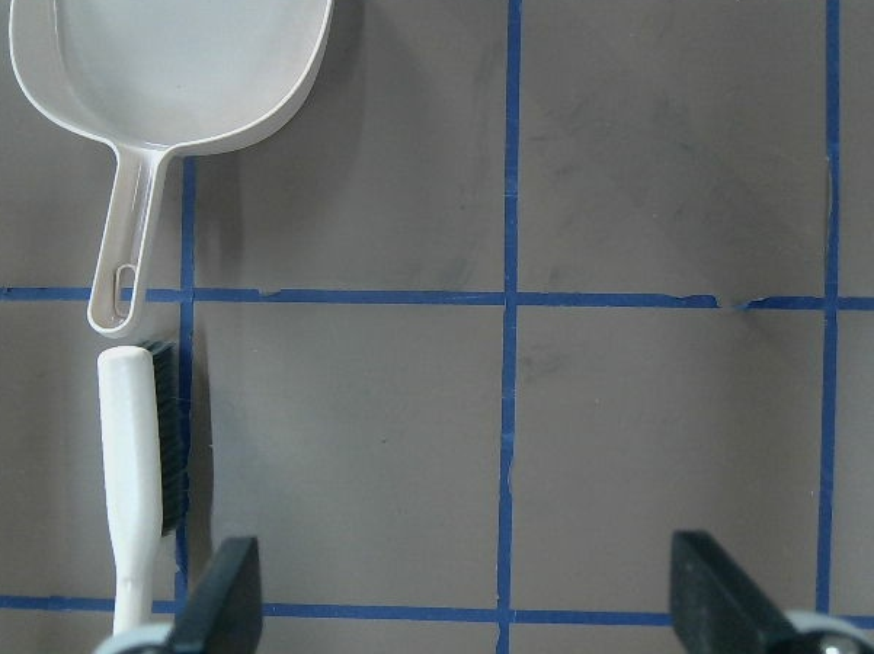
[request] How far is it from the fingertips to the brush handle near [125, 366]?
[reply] 360 millimetres
